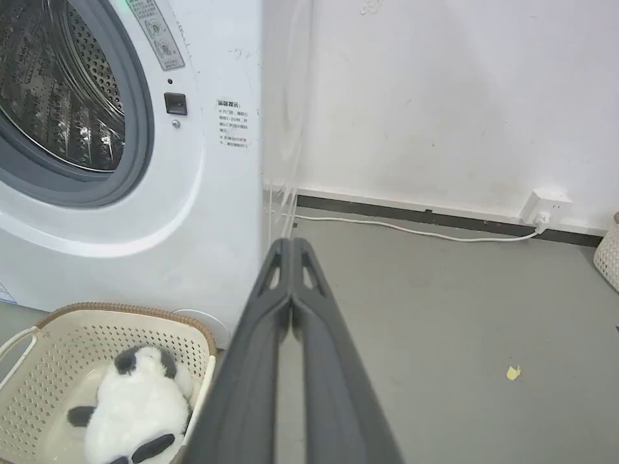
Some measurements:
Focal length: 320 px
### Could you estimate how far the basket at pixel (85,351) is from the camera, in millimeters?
531 millimeters.

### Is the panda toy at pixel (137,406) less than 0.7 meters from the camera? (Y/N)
Y.

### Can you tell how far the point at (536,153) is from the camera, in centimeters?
84 centimeters.

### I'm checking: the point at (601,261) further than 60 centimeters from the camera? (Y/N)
Y.

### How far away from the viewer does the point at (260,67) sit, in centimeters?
27 centimeters.

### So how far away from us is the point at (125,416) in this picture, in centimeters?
40 centimeters.

